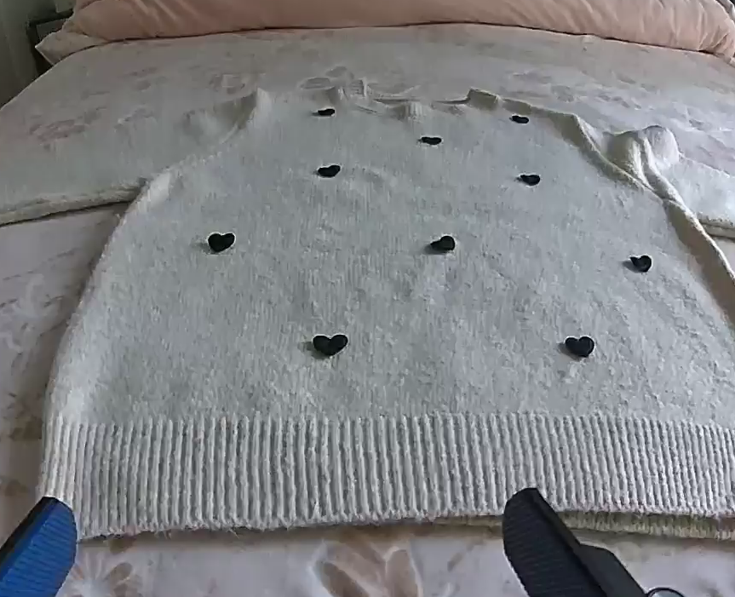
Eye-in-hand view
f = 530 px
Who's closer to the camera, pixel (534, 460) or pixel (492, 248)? pixel (534, 460)
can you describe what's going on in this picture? a pale knit top with small black hearts on it is laid out flat on a bed with a faded floral cover. there's a pinkish pillow or cushion at the far end. two gripper fingers, one blue and one black, poke in at the bottom.
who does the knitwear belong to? i can't tell who owns it from the photo.
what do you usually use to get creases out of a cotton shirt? an iron
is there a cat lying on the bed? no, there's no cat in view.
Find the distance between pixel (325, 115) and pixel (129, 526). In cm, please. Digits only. 48.1
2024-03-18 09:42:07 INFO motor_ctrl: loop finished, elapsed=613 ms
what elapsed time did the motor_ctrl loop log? 613 ms
